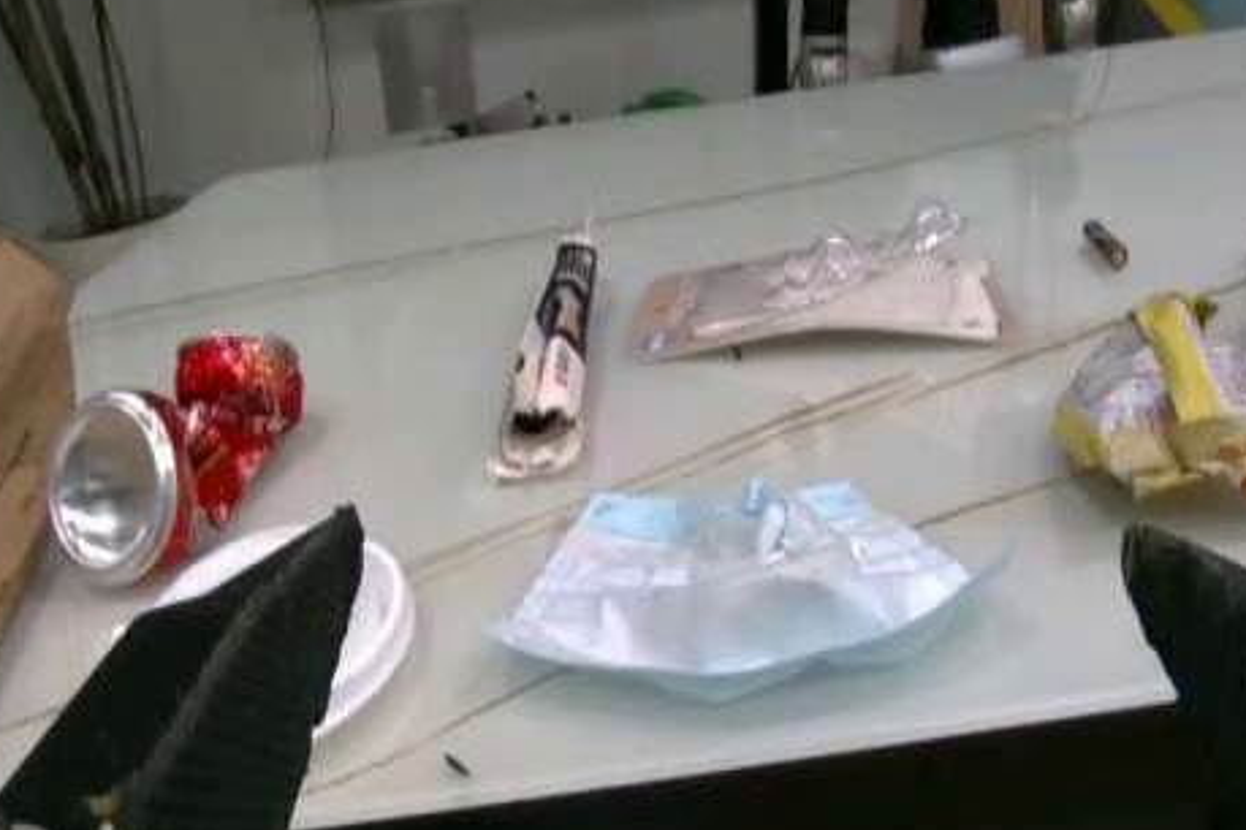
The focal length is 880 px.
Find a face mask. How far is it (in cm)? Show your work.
Location: (704, 600)
Edges: (520, 607), (967, 575)
Span in the image = √((967 - 520)² + (607 - 575)²) = 448 px
Real span ≈ 14.3 cm
Distance from the camera = focal length · real span / span in the image = 880 · 14.3 / 448 = 28.1 cm
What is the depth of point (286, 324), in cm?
55.3
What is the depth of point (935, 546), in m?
0.305
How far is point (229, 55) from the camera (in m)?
2.421
